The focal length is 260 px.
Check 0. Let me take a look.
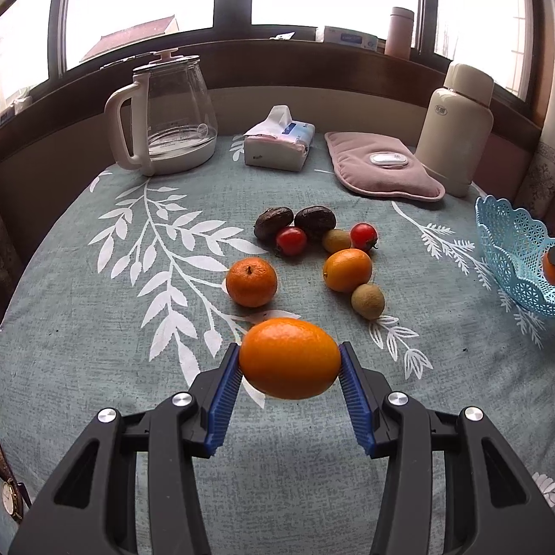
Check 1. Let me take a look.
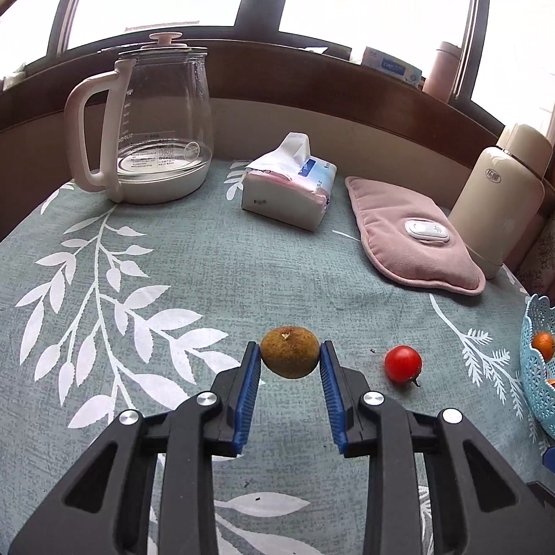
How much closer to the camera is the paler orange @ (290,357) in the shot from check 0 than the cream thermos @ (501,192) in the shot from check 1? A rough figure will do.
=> 6 inches
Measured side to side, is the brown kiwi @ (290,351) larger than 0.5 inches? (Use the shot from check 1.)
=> Yes
